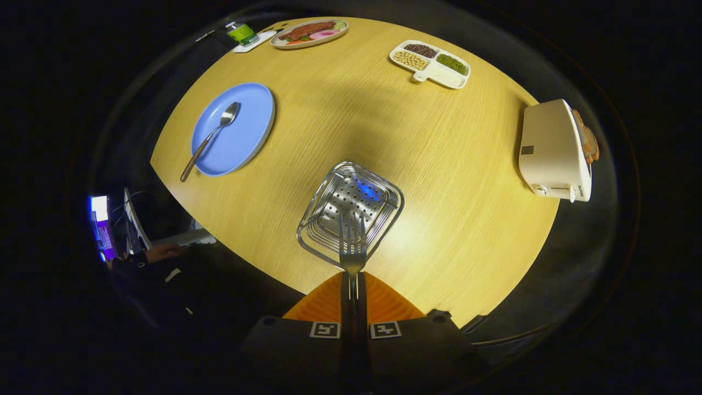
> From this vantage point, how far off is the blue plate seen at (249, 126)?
25.5 cm
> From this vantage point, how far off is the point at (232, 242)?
29.8 cm
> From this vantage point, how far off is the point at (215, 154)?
26.4 cm
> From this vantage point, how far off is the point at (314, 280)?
29.2 cm
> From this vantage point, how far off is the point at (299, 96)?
25.1 cm
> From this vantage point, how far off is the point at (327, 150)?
26.1 cm
